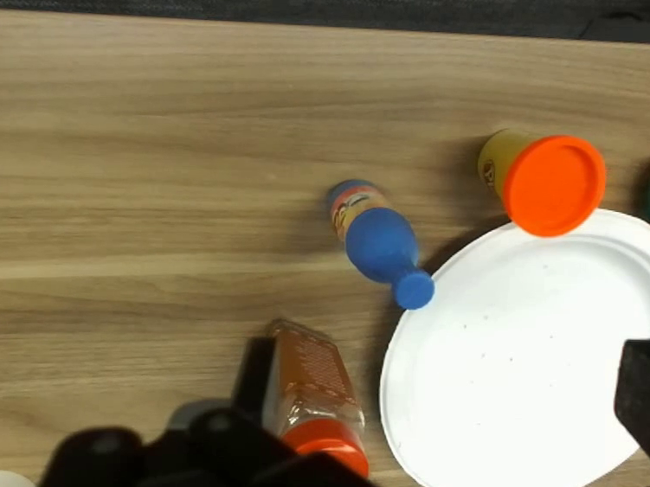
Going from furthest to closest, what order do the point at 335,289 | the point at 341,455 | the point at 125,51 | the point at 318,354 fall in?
1. the point at 335,289
2. the point at 318,354
3. the point at 125,51
4. the point at 341,455

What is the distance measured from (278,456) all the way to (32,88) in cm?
26.4

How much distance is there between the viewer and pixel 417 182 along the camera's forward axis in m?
0.356

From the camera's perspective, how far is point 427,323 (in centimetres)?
38.3

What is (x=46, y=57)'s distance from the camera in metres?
0.300

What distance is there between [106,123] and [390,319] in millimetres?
195

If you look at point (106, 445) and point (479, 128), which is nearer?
point (106, 445)

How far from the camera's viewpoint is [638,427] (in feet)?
0.482

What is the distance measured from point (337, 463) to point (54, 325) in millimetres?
295

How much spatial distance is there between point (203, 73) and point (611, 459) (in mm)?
384

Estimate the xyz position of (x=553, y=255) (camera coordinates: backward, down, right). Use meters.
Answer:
(-0.384, 0.008, 0.139)

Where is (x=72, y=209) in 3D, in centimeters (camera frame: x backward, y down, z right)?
(-32.7, -1.7, -12.9)

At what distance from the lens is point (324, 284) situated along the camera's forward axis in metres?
0.369

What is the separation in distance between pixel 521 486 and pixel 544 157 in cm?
26.1

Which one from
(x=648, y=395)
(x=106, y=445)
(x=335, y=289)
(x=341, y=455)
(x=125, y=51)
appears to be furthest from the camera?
(x=335, y=289)

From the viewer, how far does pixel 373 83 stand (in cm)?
33.2

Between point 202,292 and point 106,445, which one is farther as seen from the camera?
point 202,292

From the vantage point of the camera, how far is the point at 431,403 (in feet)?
1.336

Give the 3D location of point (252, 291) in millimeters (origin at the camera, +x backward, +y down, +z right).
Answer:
(-363, 28, -42)

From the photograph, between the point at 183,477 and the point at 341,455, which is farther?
the point at 341,455

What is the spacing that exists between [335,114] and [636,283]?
22.0 cm

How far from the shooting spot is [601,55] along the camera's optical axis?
0.349m

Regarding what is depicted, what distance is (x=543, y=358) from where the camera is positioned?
418 mm
